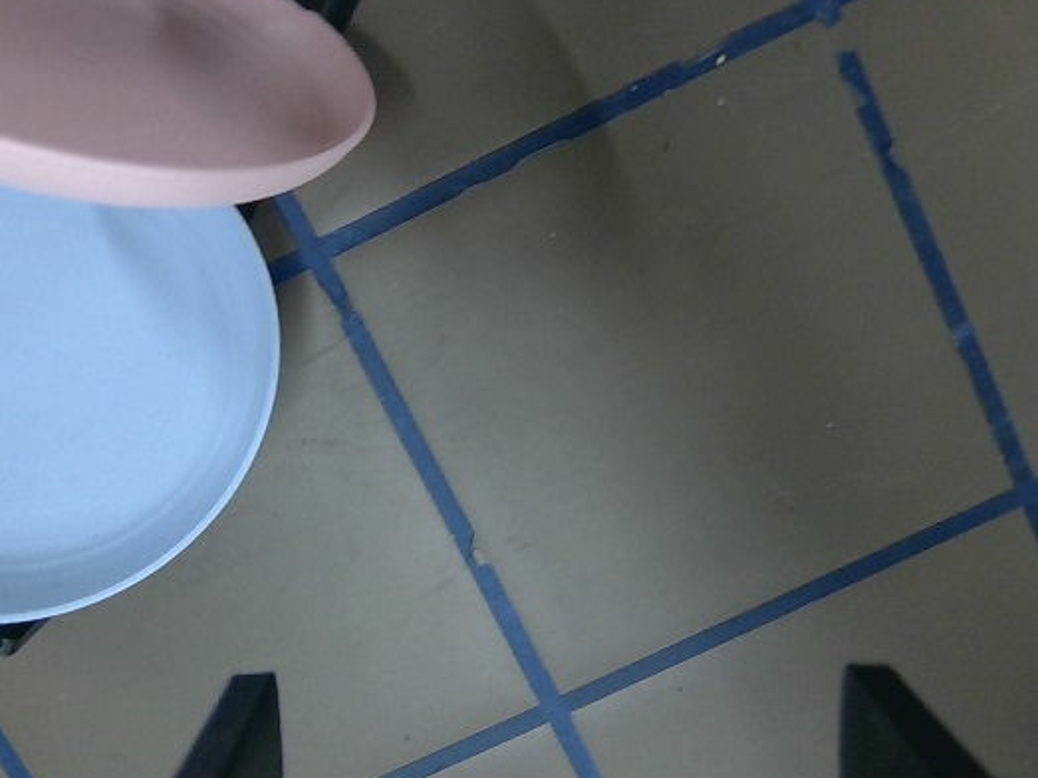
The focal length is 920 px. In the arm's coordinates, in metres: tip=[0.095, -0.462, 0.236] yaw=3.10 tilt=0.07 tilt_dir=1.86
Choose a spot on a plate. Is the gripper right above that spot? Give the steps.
Plate: at (60, 364)
Spot straight below the gripper: (497, 399)
Error right in the image ≈ -0.183 m
Error up in the image ≈ 0.020 m
Image right, in the arm's axes = (cos(yaw), sin(yaw)) = (cos(3.10), sin(3.10)) = (-0.999, 0.042)
Image up, in the arm's axes = (-sin(yaw), cos(yaw)) = (-0.042, -0.999)
Move = error right × image right + error up × image up = -0.183 × (-0.999, 0.042) + 0.020 × (-0.042, -0.999) = (0.182, -0.028) m
Goal = tip + move = (0.095, -0.462) + (0.182, -0.028) = (0.277, -0.490) m
Length of the move = √(0.182² + (-0.028)²) = 0.184 m
Lined up (within 0.02 m)? 0.184 ≥ 0.02, so no
